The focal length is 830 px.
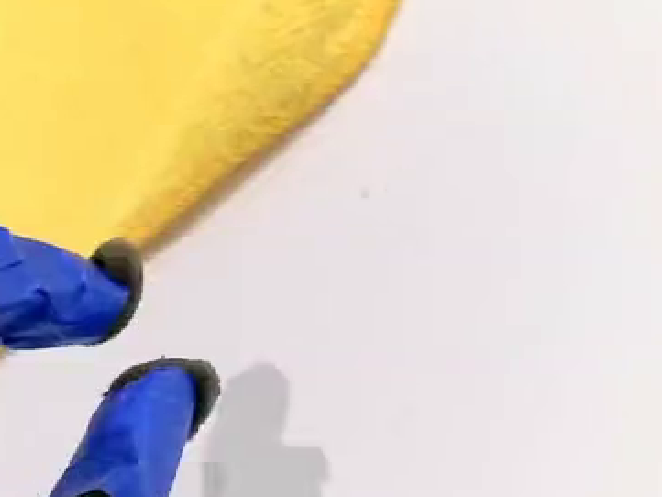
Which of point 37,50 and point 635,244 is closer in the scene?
point 635,244

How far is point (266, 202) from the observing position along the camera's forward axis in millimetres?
196

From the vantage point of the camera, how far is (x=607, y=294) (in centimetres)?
15.8

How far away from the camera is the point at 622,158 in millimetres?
162

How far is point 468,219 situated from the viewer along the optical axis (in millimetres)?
173

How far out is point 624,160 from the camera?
0.161 meters

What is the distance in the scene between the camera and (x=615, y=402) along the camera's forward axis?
0.507 ft

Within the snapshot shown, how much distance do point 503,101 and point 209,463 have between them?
10.3cm

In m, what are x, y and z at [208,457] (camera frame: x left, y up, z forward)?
(0.029, -0.049, 0.192)

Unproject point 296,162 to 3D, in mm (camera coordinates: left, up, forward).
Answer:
(8, 20, 194)

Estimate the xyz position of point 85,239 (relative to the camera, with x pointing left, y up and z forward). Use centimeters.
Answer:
(6.6, 0.3, 21.7)

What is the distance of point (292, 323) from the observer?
0.189m

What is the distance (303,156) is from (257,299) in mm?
35

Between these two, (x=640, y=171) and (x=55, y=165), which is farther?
(x=55, y=165)

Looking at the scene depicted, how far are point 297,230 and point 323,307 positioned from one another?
0.063ft

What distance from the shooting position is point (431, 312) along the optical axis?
0.173 m

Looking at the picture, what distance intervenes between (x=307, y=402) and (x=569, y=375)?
5.6 cm

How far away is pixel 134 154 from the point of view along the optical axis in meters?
0.215

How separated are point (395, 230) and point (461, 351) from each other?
1.17 inches

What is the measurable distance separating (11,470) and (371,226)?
0.120m

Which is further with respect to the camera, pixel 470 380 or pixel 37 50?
pixel 37 50
